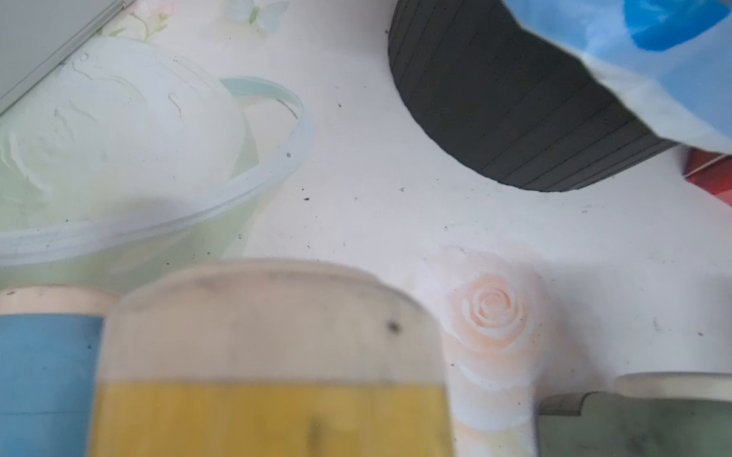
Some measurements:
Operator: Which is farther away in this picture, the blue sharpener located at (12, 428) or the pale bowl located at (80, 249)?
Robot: That's the pale bowl.
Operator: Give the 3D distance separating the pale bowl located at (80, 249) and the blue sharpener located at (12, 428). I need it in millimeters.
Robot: Around 119 millimeters.
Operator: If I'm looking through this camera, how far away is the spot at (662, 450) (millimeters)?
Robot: Its depth is about 176 millimeters.
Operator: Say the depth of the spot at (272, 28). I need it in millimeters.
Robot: I'd say 281 millimeters.
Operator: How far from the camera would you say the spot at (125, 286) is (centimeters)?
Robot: The depth is 19.1 centimeters.
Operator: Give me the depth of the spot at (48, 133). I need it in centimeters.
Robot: I'd estimate 20.4 centimeters.
